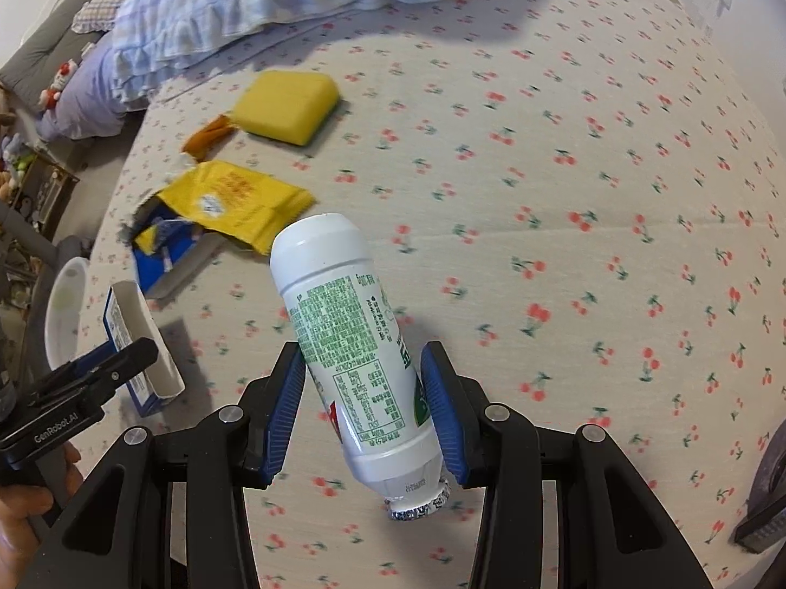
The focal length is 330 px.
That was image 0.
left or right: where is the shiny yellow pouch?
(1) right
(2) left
2

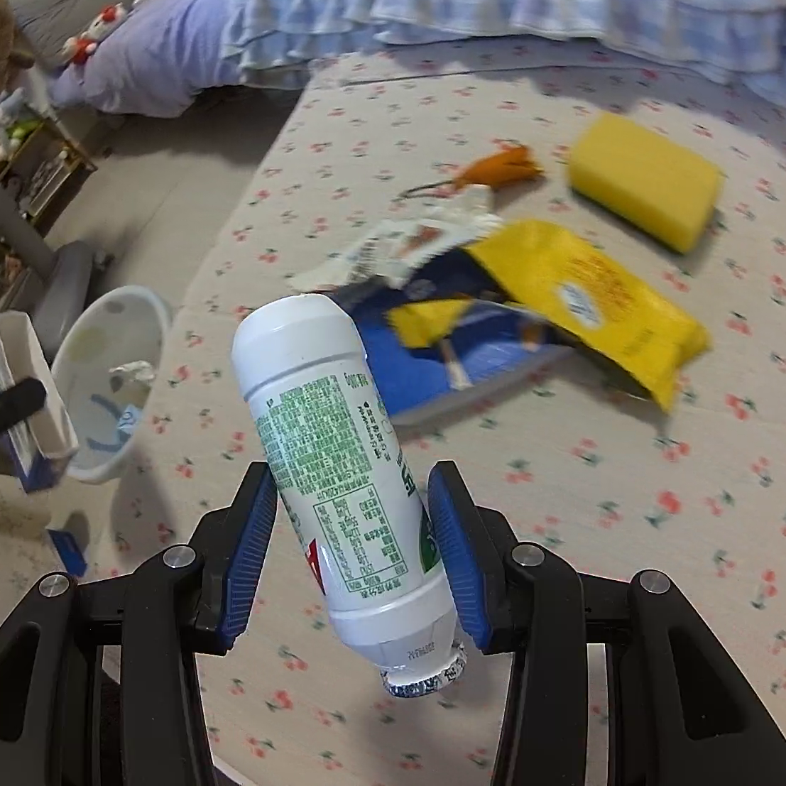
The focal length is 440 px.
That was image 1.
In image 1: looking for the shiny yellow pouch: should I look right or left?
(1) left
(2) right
2

